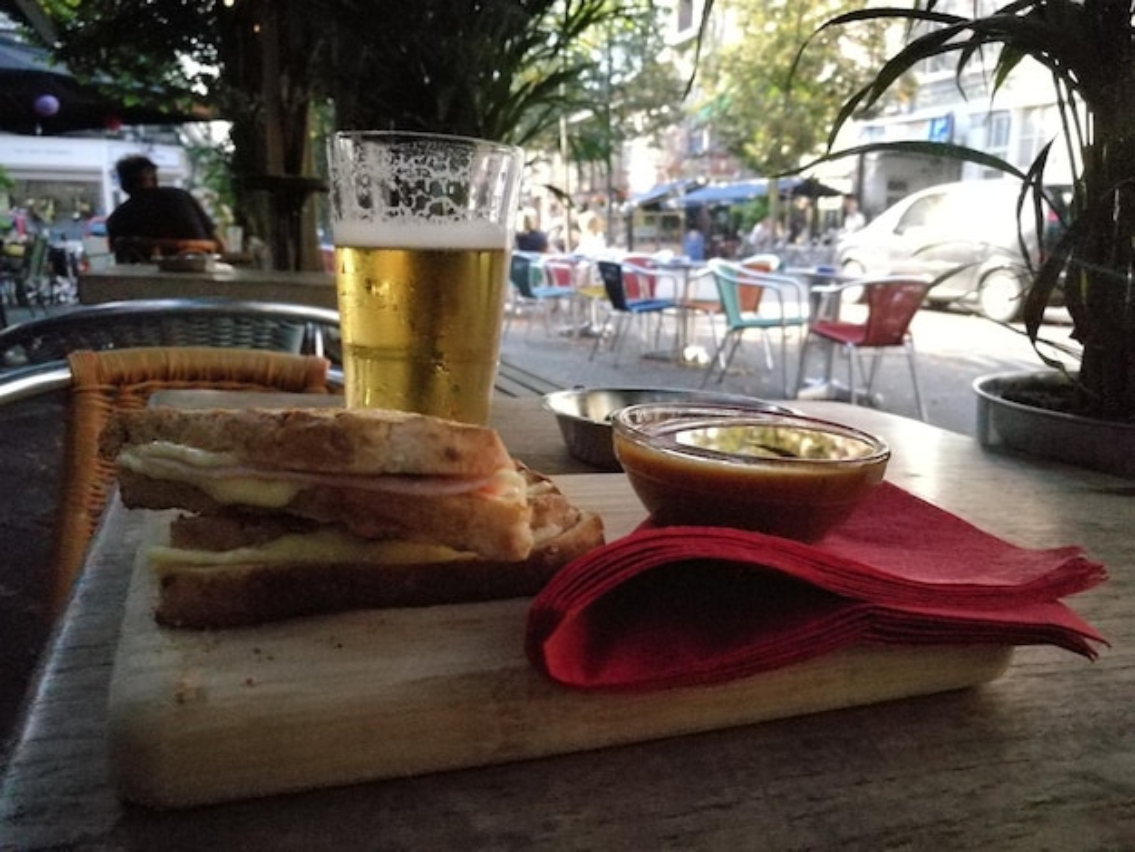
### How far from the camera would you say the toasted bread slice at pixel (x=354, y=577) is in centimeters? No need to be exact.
37 cm

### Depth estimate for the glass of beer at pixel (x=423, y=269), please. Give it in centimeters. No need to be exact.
57 cm

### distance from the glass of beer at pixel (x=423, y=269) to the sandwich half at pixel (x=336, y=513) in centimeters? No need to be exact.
22 cm

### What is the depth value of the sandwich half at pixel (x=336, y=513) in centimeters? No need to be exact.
37 cm

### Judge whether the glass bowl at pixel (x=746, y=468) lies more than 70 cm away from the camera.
no

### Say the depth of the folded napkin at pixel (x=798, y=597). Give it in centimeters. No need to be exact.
38 cm

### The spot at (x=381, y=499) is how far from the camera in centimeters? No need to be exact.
37 cm

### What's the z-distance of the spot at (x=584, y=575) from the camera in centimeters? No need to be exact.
35 cm

